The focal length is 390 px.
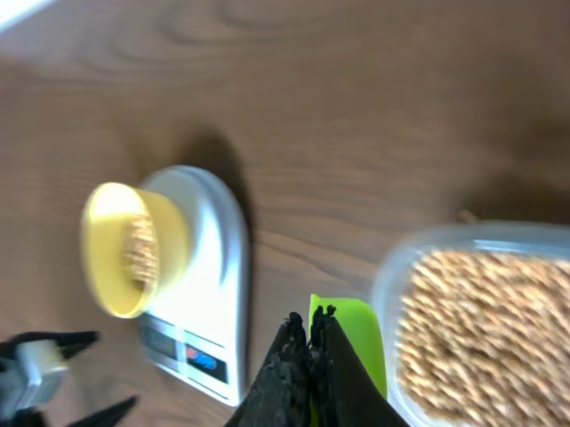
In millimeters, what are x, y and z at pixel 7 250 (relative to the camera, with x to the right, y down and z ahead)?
(-528, 72, 748)

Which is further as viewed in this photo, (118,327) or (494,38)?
(118,327)

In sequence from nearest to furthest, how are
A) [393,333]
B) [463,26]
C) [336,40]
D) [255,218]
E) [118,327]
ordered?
[393,333]
[463,26]
[336,40]
[255,218]
[118,327]

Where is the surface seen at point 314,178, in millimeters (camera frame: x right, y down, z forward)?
(24, -29, 314)

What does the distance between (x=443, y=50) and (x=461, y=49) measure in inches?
0.44

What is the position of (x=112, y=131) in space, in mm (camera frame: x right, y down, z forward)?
(-222, -106, 501)

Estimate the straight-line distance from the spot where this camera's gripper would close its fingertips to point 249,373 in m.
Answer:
0.30

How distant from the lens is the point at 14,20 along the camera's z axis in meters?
0.68

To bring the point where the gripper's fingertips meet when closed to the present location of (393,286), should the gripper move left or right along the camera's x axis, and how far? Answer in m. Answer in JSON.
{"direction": "right", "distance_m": 0.056}

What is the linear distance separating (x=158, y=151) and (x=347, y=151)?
9.55 inches

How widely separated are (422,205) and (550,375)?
0.395 feet

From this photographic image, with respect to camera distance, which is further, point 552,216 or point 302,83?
point 302,83

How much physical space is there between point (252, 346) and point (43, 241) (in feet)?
1.55

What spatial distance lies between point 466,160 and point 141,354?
431mm

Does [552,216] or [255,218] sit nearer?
[552,216]

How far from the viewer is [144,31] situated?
0.45m

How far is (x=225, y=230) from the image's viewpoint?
340mm

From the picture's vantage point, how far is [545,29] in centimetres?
21.3

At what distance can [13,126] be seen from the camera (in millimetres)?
706

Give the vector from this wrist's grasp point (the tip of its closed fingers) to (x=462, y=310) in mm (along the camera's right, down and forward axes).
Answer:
(91, 17, 105)

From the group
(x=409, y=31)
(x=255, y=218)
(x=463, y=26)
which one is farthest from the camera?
(x=255, y=218)

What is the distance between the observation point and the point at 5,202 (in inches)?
29.38

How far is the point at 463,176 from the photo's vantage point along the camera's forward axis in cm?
24.3

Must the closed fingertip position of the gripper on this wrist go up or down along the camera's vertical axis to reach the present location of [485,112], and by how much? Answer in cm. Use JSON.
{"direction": "up", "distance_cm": 9.7}

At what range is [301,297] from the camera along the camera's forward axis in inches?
12.87

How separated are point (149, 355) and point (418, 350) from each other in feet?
1.10

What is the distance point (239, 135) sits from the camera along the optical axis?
0.36 metres
